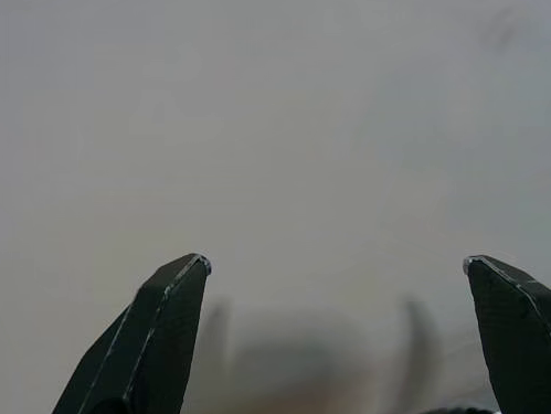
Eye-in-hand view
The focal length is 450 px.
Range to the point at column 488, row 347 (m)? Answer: 0.09
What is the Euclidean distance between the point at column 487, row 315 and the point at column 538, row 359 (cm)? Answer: 2
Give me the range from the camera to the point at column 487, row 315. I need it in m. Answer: 0.09
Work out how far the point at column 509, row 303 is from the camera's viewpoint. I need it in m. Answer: 0.08
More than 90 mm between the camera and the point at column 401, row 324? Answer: yes
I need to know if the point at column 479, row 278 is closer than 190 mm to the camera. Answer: yes
